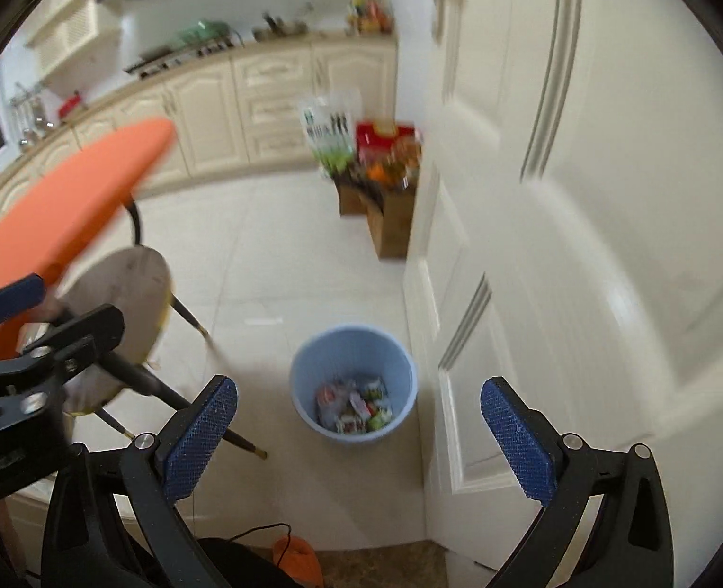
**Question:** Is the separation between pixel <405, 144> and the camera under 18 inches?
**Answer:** no

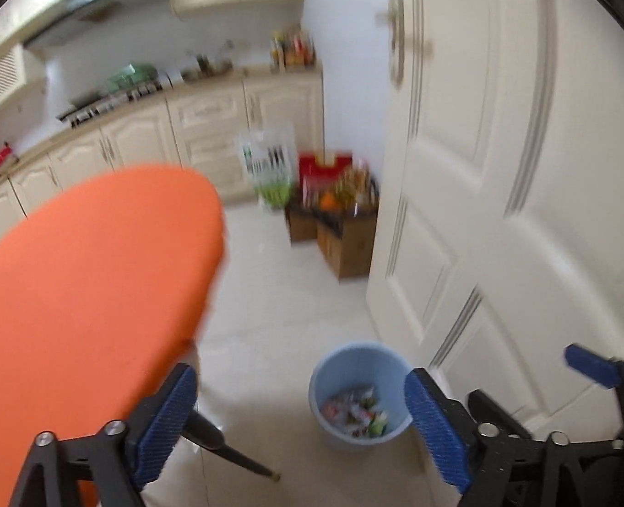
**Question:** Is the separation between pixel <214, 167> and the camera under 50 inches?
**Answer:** no

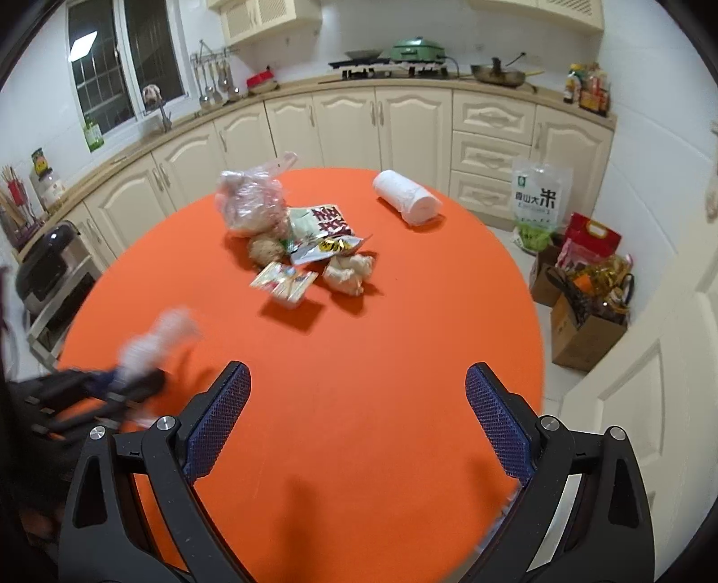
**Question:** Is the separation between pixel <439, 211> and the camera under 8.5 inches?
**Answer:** no

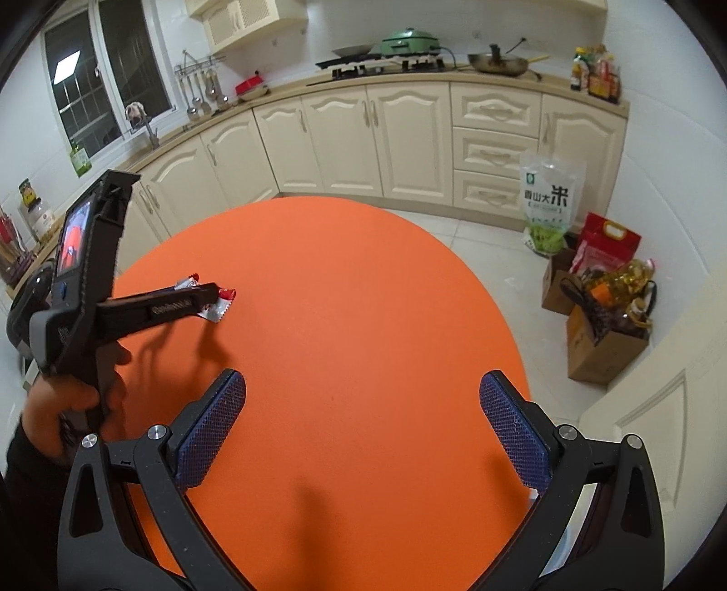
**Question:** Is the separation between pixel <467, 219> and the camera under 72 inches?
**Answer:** yes

